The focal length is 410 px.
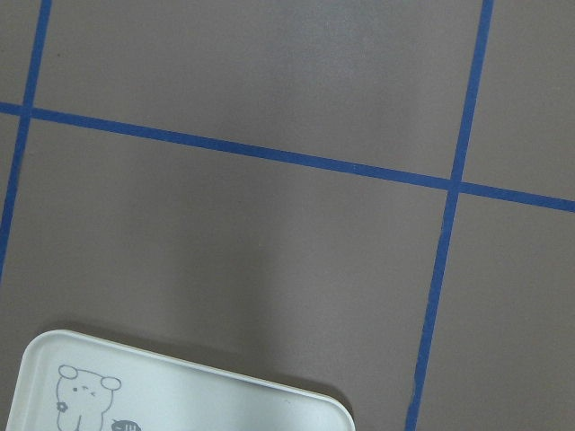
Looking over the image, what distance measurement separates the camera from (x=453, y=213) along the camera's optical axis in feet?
1.234

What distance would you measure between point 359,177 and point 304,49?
12.7 centimetres

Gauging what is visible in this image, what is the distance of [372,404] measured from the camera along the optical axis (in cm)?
37.9

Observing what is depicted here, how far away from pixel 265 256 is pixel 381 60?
0.207 m

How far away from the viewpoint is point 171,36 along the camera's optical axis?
38.1 cm

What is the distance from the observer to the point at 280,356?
381mm

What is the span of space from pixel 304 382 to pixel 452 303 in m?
0.153

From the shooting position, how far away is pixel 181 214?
382mm

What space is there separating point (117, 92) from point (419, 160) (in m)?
0.284

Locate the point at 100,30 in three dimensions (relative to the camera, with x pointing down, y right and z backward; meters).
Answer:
(-0.170, -0.174, -0.383)

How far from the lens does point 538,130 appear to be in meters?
0.373

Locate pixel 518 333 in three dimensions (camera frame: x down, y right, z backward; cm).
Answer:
(10.9, 21.0, -37.5)

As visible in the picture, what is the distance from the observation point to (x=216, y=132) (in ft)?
1.250

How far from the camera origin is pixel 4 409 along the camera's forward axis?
387mm

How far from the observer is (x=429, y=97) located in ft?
1.233

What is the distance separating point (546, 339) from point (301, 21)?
0.366m

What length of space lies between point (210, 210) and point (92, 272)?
12.5cm

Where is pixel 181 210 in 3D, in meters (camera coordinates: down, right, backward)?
(-0.003, -0.098, -0.382)
